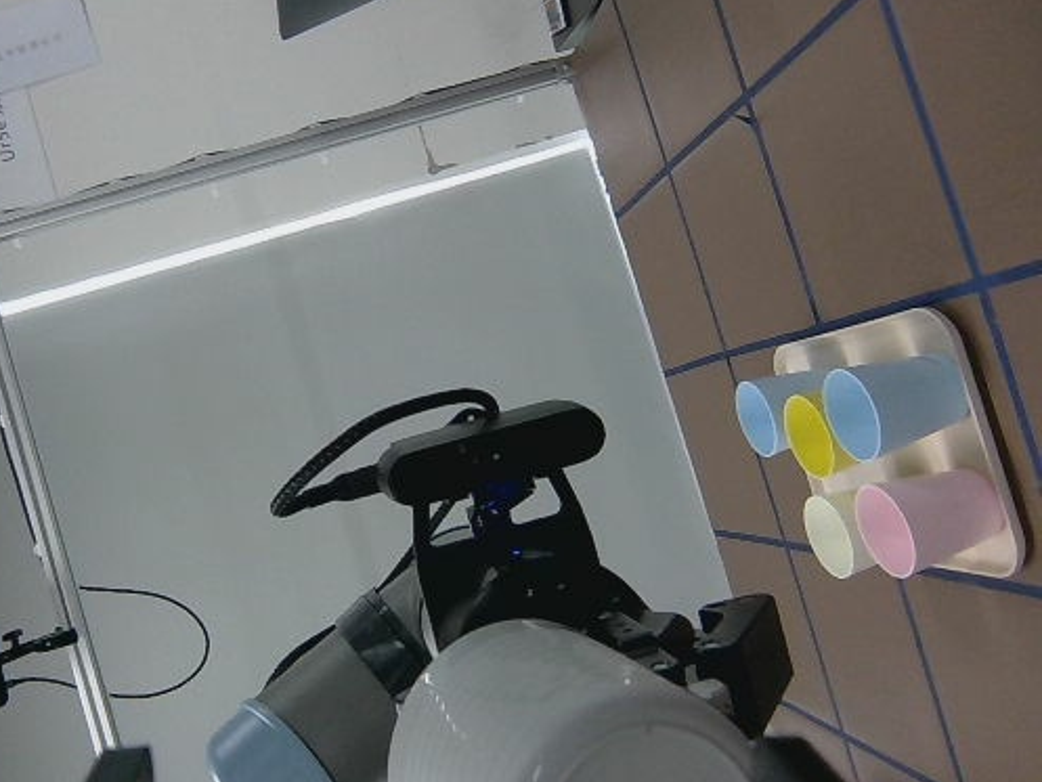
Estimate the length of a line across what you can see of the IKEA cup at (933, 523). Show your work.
Physical span ≈ 6.5 cm
Opposite edges: (915, 479), (948, 558)
Span in pixels = √((948 - 915)² + (558 - 479)²) = 86 px
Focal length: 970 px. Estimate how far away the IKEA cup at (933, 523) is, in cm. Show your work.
Depth = focal length × physical span / span in pixels = 970 × 6.5 / 86 = 73.3 cm
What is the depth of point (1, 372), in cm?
137.4
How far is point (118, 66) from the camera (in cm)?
252.1
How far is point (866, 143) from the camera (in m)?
0.79
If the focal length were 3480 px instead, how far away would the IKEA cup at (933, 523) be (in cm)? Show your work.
Depth = focal length × physical span / span in pixels = 3480 × 6.5 / 86 = 263.0 cm
